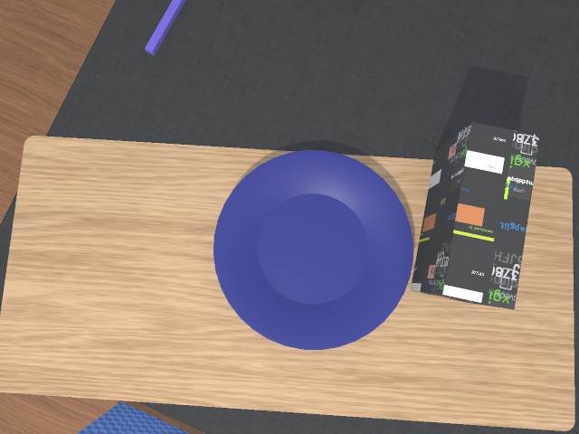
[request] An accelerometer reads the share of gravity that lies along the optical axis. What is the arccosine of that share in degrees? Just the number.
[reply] 7
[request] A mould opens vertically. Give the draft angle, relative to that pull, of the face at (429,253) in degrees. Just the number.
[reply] 0
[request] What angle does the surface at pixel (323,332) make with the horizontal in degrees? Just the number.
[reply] 11
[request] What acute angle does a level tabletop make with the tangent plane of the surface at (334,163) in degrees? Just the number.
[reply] 11
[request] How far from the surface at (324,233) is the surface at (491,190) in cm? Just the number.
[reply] 15
